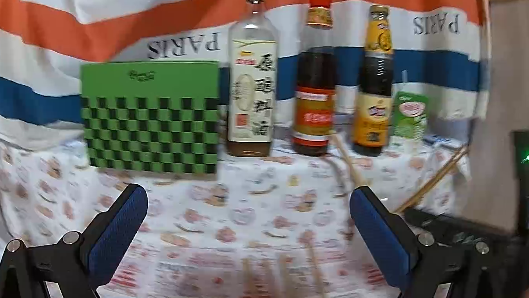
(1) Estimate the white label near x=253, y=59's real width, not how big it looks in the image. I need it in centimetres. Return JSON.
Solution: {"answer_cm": 6.1}
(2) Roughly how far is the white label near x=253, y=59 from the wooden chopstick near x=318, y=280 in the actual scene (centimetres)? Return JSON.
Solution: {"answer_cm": 31.8}
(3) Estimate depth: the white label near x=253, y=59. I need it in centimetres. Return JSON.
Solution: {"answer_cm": 31.1}
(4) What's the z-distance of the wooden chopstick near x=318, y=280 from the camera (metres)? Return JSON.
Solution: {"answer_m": 0.265}
